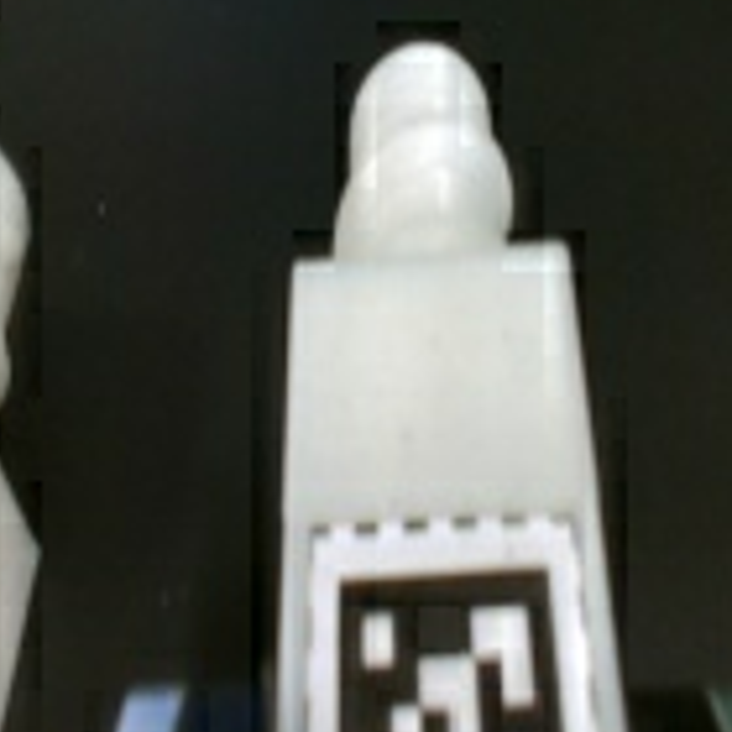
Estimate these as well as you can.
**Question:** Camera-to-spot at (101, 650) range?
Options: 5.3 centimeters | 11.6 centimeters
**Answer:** 11.6 centimeters

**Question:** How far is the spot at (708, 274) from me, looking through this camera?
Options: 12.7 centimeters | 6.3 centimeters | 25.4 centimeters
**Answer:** 12.7 centimeters

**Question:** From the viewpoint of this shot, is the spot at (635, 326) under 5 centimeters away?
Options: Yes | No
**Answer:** No

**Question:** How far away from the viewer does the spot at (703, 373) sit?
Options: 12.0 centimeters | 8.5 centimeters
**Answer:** 12.0 centimeters

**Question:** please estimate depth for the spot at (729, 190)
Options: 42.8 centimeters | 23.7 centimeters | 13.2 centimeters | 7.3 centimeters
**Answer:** 13.2 centimeters

